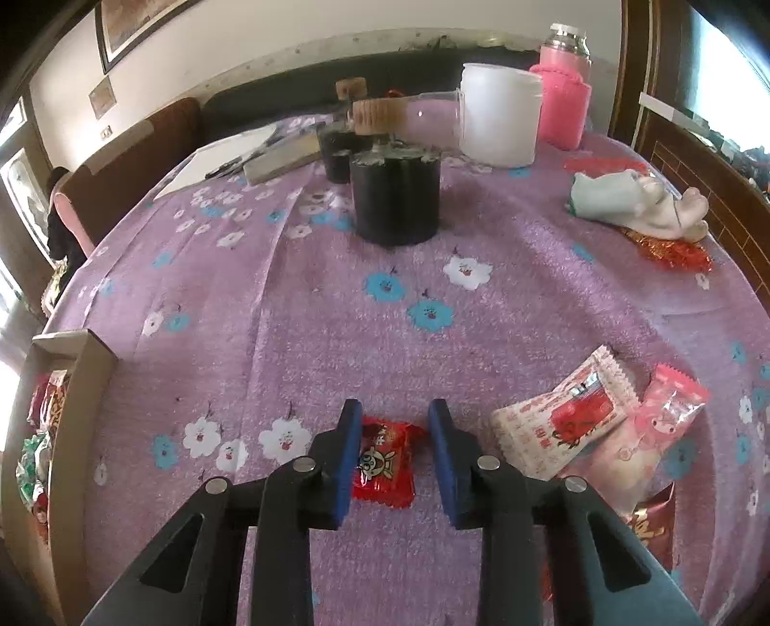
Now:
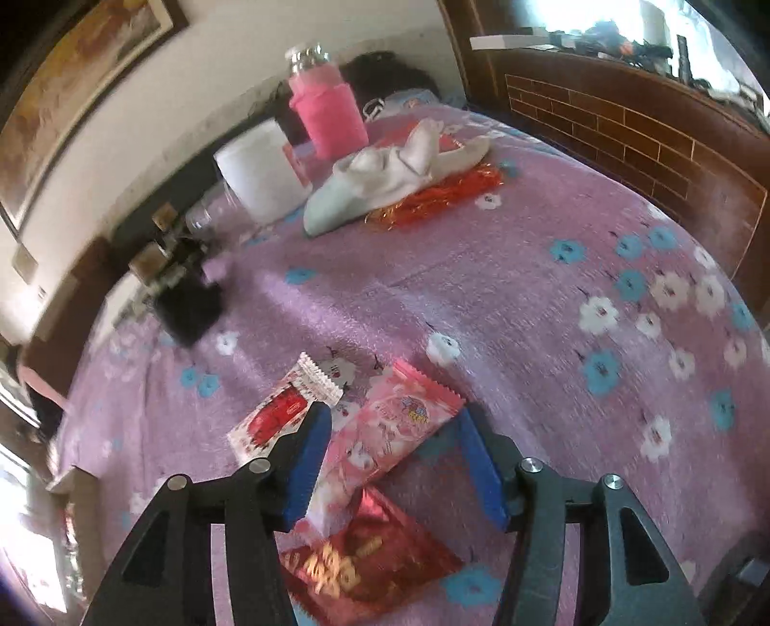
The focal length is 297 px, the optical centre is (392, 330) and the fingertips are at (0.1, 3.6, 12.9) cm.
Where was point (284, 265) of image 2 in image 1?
[558, 228]
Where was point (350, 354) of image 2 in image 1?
[628, 361]
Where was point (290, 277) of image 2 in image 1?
[574, 247]
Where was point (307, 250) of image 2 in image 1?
[573, 225]
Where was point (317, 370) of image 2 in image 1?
[620, 373]
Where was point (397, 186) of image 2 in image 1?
[663, 226]
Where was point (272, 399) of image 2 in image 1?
[584, 389]
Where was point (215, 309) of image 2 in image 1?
[434, 220]
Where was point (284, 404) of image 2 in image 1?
[595, 400]
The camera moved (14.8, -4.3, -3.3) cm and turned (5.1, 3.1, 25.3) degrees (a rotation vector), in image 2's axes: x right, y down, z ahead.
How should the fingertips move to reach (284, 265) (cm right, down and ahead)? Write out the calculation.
Same point in image 1: (558, 228)
Lens distortion: too large to triangulate
Depth ≈ 21.5 cm
Right of the camera ≈ -8.4 cm
Down from the camera ≈ -5.1 cm
Offset = (right, down, depth) - fingertips = (-8.4, -5.1, 21.5) - (0.1, 3.6, 12.9) = (-8.5, -8.7, 8.6) cm
Between the fingers? no
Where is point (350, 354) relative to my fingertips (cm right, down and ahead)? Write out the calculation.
Same point in image 1: (628, 361)
Lens distortion: too large to triangulate
Depth ≈ 16.6 cm
Right of the camera = (x - centre x) · depth / focal length = (350 - 392) · 16.6 / 297 = -2.3 cm
Down from the camera = (y - centre y) · depth / focal length = (354 - 330) · 16.6 / 297 = 1.3 cm
Offset = (right, down, depth) - fingertips = (-2.3, 1.3, 16.6) - (0.1, 3.6, 12.9) = (-2.4, -2.3, 3.7) cm
Between the fingers? no
